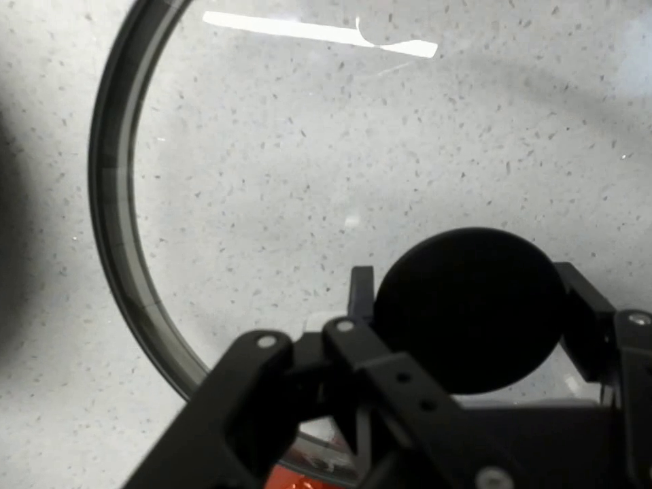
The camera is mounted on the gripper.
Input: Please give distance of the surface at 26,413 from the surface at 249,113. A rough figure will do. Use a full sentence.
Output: The Euclidean distance from the surface at 26,413 to the surface at 249,113 measures 23 cm.
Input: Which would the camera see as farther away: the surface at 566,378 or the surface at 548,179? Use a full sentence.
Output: Between the surface at 566,378 and the surface at 548,179, the greater distance from the camera belongs to the surface at 566,378.
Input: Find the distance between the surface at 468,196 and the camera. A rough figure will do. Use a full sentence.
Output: The distance from the camera to the surface at 468,196 is 24 cm.
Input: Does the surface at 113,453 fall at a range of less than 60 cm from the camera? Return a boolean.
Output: True
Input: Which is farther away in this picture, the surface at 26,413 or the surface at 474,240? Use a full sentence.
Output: Between the surface at 26,413 and the surface at 474,240, the greater distance from the camera belongs to the surface at 26,413.
